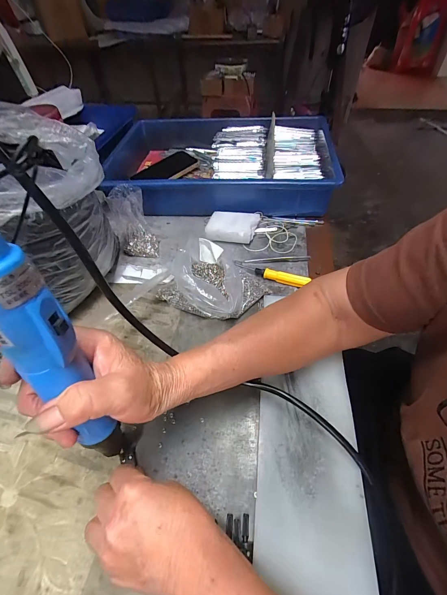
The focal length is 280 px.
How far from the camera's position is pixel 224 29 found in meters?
1.30

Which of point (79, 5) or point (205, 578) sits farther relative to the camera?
point (79, 5)

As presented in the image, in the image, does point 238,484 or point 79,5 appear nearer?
point 238,484

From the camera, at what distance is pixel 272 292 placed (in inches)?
15.98

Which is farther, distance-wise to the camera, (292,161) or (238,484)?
(292,161)

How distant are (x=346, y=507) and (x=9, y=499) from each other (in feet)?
1.01

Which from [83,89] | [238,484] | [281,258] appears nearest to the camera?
[238,484]

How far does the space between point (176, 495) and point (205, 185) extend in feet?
1.37

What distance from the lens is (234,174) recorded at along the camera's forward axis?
542mm

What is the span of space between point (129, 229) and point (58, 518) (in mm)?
371

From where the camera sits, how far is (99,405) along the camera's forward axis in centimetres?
17.0

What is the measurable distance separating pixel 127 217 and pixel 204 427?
0.33m

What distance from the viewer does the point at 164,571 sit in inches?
7.39

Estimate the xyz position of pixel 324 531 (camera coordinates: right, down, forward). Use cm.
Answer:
(8.3, 19.3, 23.4)

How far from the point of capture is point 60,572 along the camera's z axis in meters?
0.23

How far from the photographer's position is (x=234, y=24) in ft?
4.11

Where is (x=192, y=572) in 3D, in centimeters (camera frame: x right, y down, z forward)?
(-2.0, 18.0, 18.5)

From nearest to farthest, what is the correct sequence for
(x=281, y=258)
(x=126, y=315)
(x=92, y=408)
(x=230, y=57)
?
(x=92, y=408)
(x=126, y=315)
(x=281, y=258)
(x=230, y=57)

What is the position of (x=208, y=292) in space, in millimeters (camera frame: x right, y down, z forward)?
(-19, -6, 351)

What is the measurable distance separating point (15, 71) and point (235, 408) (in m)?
1.86

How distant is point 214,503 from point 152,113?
216.5cm

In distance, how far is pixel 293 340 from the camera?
266 millimetres

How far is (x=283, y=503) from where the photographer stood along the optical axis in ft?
0.81
